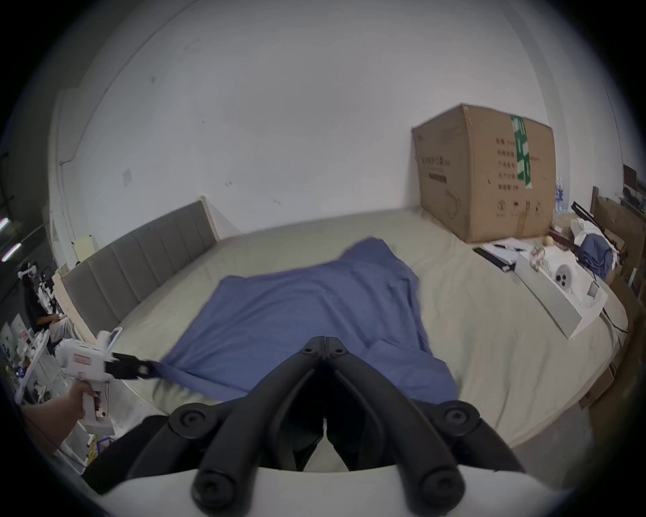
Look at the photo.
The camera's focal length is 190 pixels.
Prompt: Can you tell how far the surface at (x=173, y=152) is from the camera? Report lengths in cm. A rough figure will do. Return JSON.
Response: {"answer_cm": 110}

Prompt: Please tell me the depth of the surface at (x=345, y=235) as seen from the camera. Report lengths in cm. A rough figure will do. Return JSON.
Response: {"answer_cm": 85}

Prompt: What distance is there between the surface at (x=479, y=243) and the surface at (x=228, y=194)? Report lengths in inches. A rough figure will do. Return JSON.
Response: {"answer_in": 59}

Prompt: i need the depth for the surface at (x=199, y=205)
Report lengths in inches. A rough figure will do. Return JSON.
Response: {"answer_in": 47}

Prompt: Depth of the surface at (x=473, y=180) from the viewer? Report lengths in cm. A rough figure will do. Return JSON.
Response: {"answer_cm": 46}

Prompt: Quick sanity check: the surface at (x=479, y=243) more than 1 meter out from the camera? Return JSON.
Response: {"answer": false}

